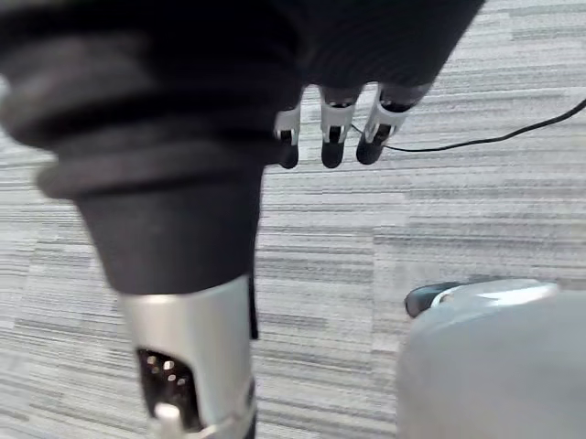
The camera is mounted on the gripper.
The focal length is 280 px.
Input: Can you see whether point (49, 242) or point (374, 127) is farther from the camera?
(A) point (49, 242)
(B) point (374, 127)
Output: A
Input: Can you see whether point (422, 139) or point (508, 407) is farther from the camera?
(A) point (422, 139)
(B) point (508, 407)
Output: A
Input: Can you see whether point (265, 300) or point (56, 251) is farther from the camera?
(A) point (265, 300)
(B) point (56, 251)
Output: B
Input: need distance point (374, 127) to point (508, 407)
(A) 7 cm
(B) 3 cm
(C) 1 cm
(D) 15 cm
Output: D
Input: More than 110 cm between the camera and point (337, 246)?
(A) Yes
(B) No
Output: B
